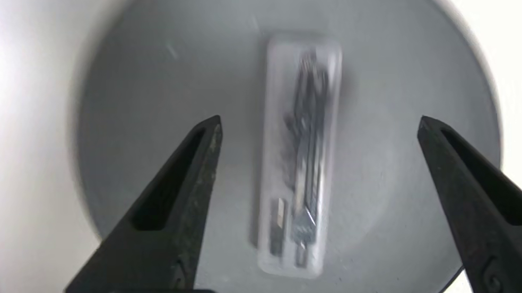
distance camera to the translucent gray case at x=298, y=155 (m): 0.191
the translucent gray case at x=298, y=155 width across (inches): 1.6
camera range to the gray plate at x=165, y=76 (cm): 19.1
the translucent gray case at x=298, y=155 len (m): 0.139
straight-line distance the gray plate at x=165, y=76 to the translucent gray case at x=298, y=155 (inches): 3.4
